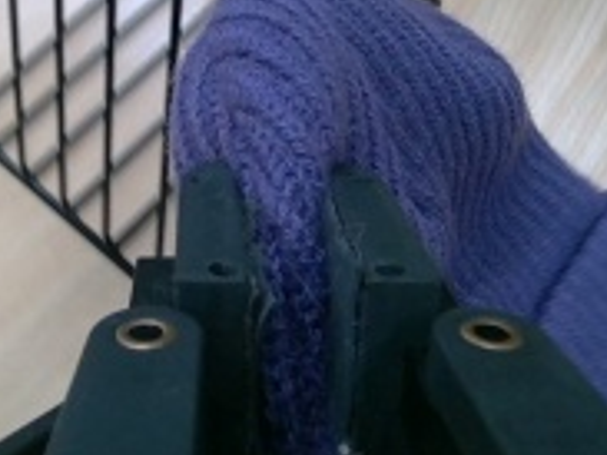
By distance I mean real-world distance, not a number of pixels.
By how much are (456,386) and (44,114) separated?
1.053 ft

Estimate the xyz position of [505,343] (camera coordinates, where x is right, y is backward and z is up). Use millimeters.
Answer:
(19, -73, -11)

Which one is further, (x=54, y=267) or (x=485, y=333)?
(x=54, y=267)

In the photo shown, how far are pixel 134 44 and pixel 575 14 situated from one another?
20.9 centimetres

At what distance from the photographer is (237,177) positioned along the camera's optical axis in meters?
0.103

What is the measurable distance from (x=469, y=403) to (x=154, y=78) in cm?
31.0

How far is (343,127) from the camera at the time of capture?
113mm

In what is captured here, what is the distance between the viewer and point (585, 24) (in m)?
0.327

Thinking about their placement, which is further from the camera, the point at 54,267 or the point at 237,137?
the point at 54,267

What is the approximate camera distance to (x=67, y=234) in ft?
1.017

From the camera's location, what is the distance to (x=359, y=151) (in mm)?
118

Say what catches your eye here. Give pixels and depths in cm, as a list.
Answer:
- purple hat [363,114]: 12.3 cm

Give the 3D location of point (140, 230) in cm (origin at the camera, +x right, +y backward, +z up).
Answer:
(-7.0, -30.5, -0.1)

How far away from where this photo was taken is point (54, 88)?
355mm

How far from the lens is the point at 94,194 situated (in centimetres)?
31.8

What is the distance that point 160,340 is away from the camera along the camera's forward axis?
2.73 inches

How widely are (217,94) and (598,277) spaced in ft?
0.546

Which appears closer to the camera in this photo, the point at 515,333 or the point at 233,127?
the point at 515,333
